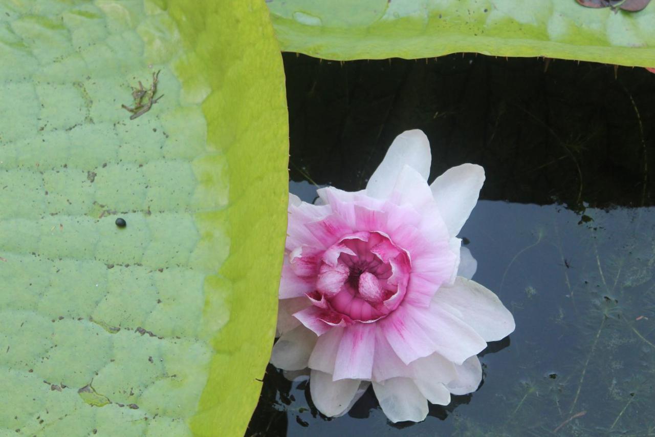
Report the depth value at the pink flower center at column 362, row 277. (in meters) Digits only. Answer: 0.760
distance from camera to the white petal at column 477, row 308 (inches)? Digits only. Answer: 31.9
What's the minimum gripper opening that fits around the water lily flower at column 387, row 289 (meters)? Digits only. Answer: 0.235
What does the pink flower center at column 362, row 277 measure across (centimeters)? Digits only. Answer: 8.4
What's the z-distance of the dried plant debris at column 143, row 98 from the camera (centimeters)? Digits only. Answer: 74.7
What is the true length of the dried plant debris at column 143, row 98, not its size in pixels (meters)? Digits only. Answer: 0.046
